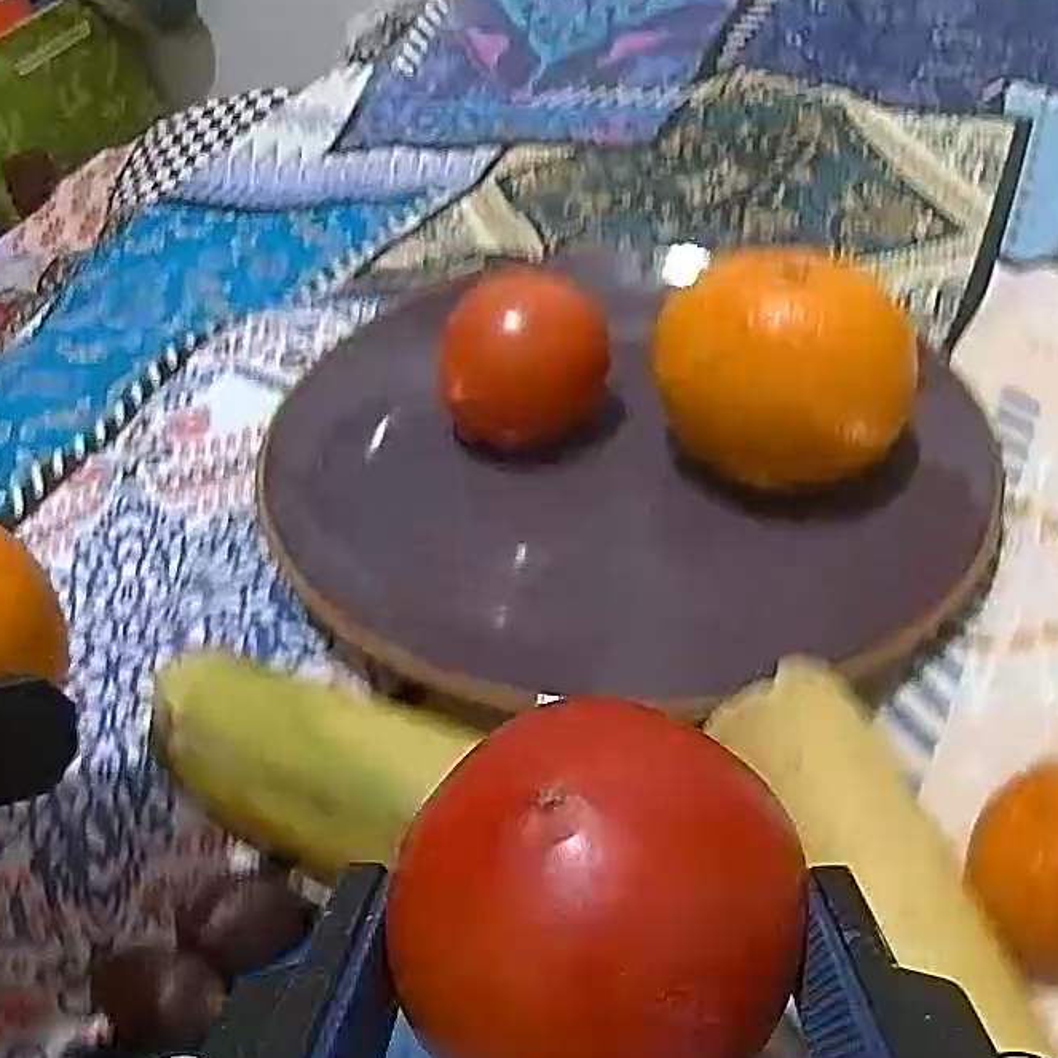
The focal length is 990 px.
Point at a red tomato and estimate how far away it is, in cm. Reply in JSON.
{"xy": [596, 921], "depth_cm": 9.2}
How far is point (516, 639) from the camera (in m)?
0.22
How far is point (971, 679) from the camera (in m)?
0.21
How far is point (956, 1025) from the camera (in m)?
0.08
